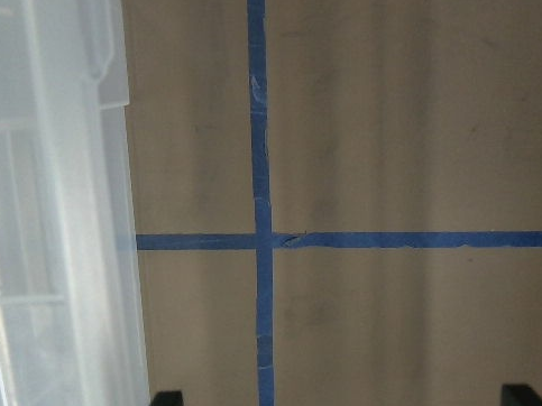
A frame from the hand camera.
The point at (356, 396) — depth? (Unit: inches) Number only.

13.1

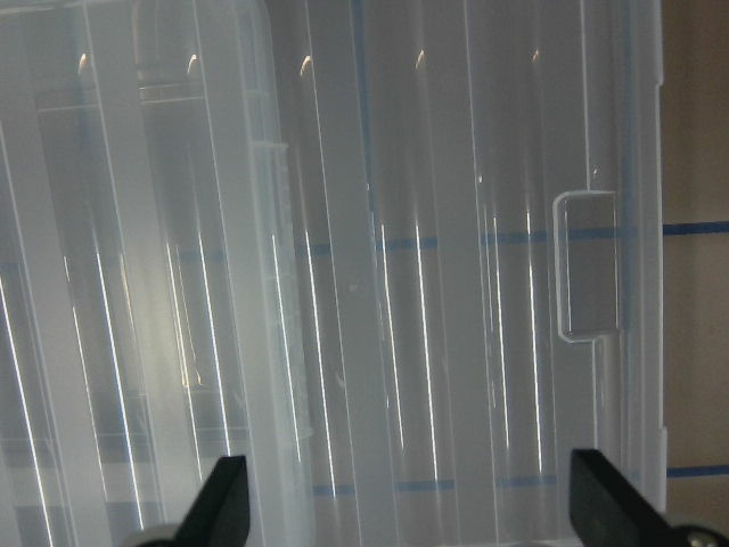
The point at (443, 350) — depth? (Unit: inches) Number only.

19.4

